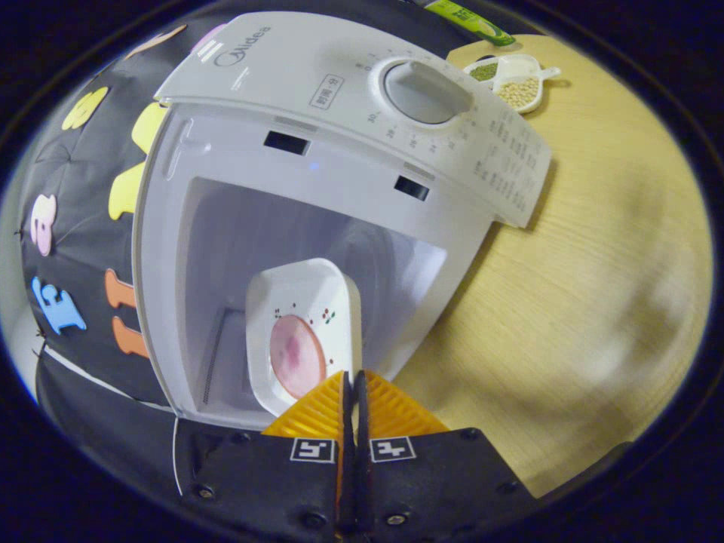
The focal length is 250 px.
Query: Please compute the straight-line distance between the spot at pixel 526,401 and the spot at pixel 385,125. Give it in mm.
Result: 212 mm.
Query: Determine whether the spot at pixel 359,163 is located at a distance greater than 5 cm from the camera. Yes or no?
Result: Yes.
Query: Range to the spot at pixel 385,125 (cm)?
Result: 8.8 cm.
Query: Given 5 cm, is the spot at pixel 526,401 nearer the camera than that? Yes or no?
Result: No.
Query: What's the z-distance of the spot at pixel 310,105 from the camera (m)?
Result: 0.075 m.
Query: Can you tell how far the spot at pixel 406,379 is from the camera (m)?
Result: 0.242 m.
